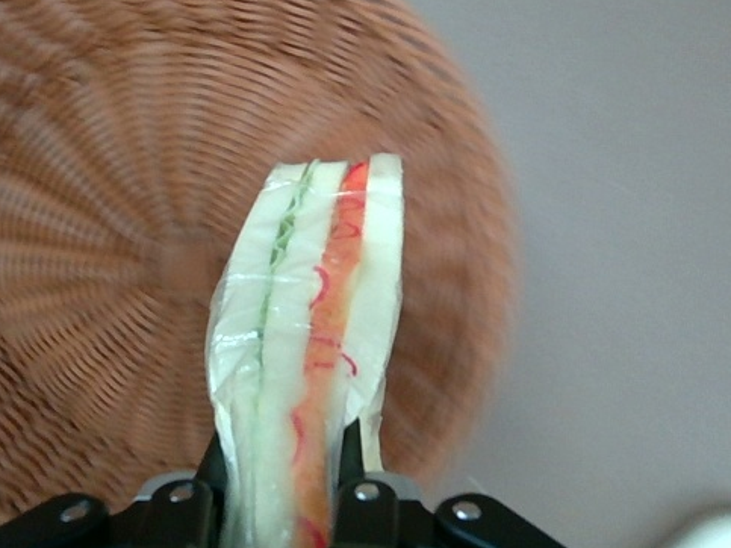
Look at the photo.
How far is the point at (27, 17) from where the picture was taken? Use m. Around 0.245 m
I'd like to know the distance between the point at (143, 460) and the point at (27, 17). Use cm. Around 21.8 cm
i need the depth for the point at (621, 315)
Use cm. Around 31.0 cm
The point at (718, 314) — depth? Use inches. Around 12.2 in
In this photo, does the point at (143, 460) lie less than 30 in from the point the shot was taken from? Yes
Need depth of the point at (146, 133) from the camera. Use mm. Around 280 mm
